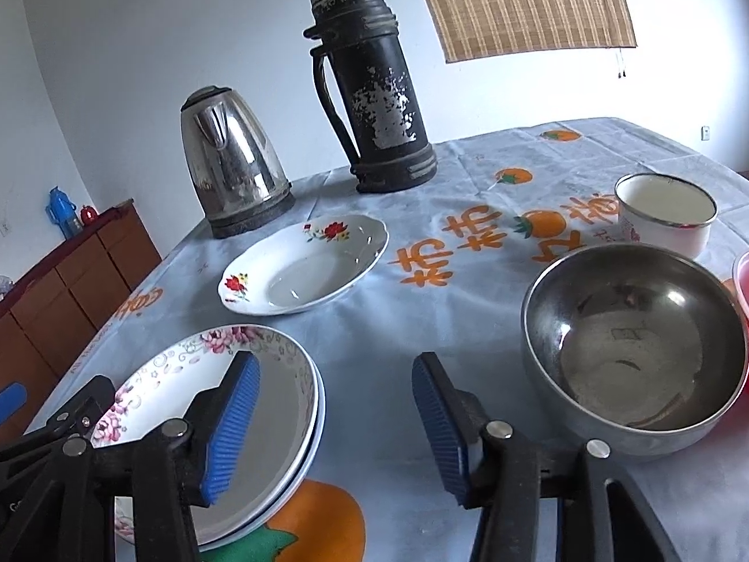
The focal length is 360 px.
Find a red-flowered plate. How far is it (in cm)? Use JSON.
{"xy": [296, 269], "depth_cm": 39.4}
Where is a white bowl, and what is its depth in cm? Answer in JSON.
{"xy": [164, 384], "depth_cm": 25.2}
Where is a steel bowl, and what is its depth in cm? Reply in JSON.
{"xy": [606, 348], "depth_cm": 13.9}
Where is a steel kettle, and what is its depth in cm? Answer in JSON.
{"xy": [241, 183], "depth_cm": 55.3}
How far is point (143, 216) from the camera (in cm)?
227.6
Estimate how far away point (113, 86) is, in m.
1.76
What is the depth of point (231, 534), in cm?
12.2
